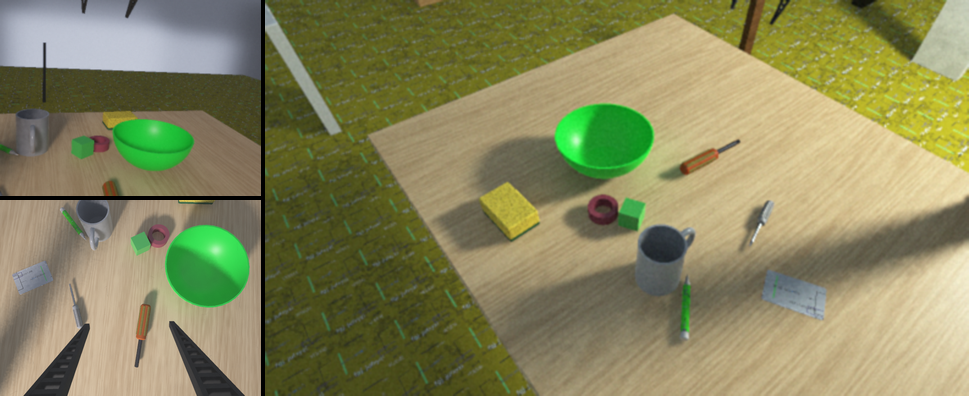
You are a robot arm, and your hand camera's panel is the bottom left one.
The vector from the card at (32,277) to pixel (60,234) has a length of 12.4 centimeters.
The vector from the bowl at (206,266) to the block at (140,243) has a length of 17.0 centimeters.
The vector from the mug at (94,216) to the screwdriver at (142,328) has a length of 29.4 centimeters.
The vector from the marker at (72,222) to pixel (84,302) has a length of 19.5 centimeters.
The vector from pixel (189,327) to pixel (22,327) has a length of 38.9 centimeters.
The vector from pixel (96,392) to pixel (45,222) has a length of 42.3 centimeters.
